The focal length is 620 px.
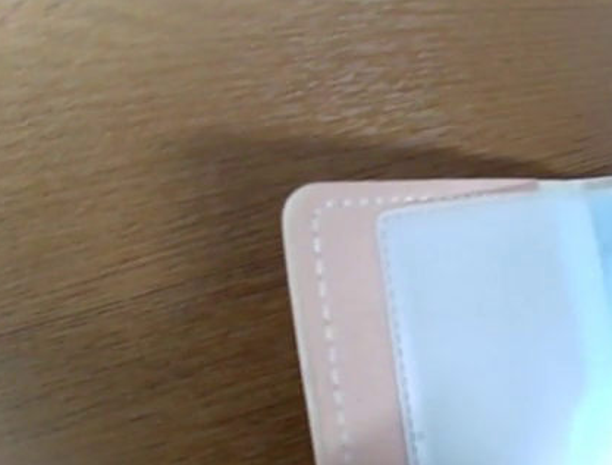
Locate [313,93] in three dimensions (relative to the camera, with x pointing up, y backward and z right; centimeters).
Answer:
(2.8, -12.5, 0.1)

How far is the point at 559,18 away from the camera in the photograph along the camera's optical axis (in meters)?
0.130

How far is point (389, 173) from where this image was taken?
12.3 centimetres

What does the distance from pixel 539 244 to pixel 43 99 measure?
0.106 m

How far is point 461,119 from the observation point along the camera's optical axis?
12.6cm

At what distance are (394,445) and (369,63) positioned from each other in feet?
0.250

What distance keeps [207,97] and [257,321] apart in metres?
0.046

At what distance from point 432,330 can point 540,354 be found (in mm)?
22

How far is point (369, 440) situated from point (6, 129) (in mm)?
98

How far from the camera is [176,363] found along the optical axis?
11.7 cm

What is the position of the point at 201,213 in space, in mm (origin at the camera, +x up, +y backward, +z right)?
(4, -121, -20)

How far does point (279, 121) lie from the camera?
12.4 cm

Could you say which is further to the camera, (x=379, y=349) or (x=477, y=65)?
(x=477, y=65)

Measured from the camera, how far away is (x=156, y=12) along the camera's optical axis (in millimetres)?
126

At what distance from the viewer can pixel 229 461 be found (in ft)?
0.376

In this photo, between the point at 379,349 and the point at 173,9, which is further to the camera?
the point at 173,9

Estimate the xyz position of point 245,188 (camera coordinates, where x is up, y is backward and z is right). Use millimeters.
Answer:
(9, -122, -12)

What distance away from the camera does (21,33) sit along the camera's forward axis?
12.4 centimetres

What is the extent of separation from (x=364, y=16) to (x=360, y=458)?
89mm

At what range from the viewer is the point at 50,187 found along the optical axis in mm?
120
